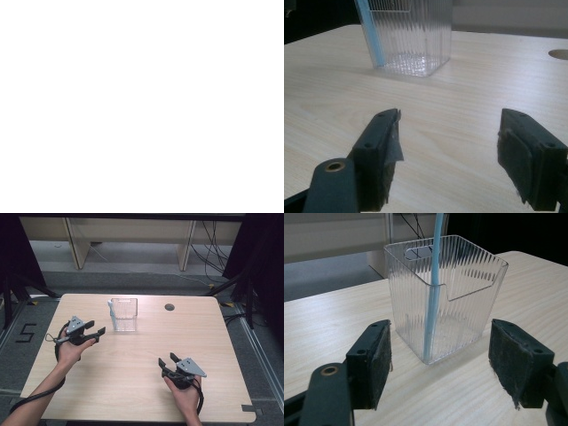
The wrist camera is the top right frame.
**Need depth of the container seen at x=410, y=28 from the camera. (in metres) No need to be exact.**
The camera is 0.27 m from the container seen at x=410, y=28.

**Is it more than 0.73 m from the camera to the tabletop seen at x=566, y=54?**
No.

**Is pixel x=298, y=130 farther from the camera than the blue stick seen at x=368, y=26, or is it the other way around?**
I think the blue stick seen at x=368, y=26.

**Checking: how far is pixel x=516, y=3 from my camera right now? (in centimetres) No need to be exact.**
I'd estimate 135 cm.

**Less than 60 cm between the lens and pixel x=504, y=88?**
Yes.

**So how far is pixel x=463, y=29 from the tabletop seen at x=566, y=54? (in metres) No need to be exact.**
Looks like 1.36 m.

